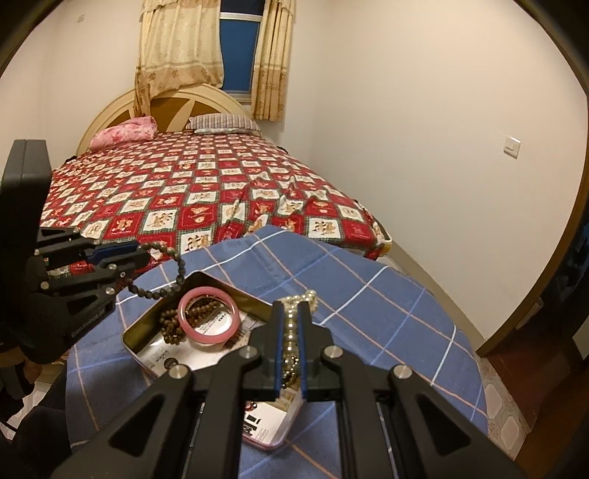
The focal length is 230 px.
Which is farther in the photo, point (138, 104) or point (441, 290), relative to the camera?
point (138, 104)

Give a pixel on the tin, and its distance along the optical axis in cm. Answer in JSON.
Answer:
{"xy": [155, 311], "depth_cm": 23.8}

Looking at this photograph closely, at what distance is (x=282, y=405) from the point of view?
0.668ft

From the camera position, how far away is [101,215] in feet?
1.468

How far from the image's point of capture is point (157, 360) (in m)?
0.219

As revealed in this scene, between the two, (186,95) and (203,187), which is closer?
(203,187)

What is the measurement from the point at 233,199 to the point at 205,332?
1.261ft

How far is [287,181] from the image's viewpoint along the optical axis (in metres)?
0.765

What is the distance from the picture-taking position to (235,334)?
10.81 inches

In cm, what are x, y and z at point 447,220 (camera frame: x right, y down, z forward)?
(94.5, -18.2, 107.9)

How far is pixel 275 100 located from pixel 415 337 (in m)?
2.300

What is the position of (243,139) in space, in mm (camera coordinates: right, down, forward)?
(-312, -799, 1458)

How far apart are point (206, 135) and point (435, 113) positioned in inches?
66.60

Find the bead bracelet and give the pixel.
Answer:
(173, 273)

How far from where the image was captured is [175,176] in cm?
72.9

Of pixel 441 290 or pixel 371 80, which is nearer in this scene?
pixel 441 290

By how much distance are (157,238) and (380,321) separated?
1.477 feet

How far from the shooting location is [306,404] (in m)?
0.209

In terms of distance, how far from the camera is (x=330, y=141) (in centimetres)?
203.3

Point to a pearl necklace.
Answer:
[291, 332]
